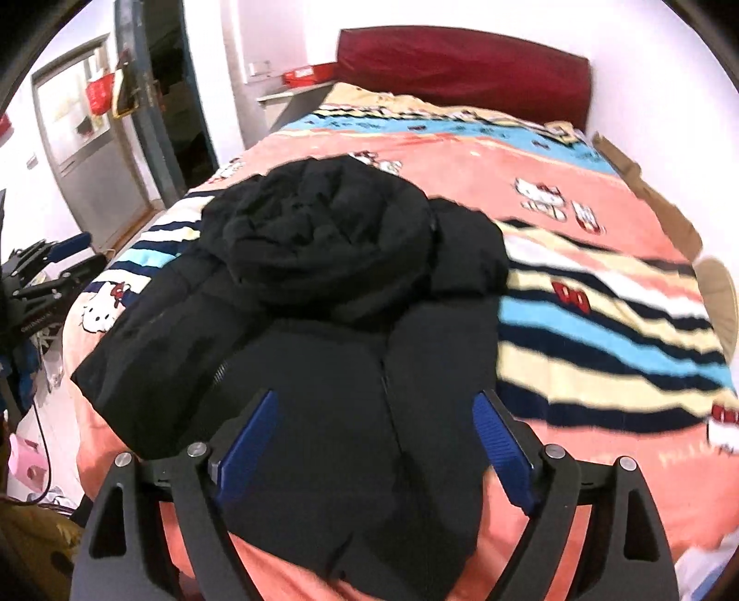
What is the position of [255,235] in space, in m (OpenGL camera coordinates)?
(-0.126, 0.082, -0.270)

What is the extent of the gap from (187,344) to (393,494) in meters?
0.243

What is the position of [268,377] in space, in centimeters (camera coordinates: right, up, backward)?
(-9.3, -5.4, -23.0)

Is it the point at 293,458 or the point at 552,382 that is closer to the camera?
the point at 293,458

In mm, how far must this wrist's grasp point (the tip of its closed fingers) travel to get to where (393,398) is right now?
97

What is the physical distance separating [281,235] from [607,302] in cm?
46.8

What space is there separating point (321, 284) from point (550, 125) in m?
1.566

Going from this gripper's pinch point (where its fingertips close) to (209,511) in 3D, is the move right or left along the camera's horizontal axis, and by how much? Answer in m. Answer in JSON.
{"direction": "left", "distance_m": 0.038}

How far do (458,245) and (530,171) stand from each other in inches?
24.48

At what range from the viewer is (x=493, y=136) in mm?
894

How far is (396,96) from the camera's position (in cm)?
122.8

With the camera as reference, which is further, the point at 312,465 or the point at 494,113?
the point at 494,113

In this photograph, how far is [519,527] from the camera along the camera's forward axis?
0.154 metres

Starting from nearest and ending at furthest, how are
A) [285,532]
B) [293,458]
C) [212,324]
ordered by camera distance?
[285,532], [293,458], [212,324]

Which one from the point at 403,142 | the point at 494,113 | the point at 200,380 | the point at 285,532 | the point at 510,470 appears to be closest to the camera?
the point at 510,470

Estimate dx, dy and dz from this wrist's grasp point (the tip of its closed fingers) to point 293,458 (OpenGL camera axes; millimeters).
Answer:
(-60, -66, -50)

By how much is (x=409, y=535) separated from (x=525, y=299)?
0.311 metres

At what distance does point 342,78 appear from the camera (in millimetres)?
1254

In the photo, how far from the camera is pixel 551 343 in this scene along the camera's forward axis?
0.278 metres

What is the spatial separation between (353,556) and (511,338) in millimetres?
256

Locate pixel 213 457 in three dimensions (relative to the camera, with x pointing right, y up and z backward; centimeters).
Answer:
(-4.5, -3.9, -6.2)

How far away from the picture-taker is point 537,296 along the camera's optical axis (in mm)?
343

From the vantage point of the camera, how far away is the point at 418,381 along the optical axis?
0.232 metres

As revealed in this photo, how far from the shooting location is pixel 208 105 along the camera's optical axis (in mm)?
1022

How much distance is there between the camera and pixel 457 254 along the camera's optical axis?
32.5 cm

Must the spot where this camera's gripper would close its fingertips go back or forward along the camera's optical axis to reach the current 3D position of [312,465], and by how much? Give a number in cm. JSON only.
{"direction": "forward", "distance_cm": 4.7}

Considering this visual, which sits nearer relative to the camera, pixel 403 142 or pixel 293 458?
pixel 293 458
